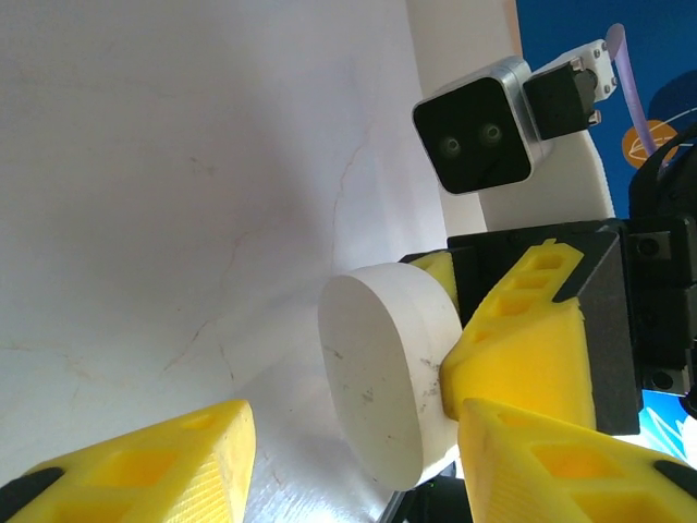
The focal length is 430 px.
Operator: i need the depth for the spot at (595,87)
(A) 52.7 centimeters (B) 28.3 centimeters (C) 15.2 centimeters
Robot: (C)
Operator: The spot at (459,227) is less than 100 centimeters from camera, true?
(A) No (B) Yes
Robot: (B)
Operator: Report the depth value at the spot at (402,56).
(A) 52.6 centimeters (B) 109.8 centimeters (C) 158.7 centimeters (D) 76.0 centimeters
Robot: (A)
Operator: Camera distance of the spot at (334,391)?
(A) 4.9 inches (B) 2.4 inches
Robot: (A)
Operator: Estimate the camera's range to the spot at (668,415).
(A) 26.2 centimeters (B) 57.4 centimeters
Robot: (B)
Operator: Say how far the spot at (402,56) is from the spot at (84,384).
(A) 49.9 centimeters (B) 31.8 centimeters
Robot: (A)
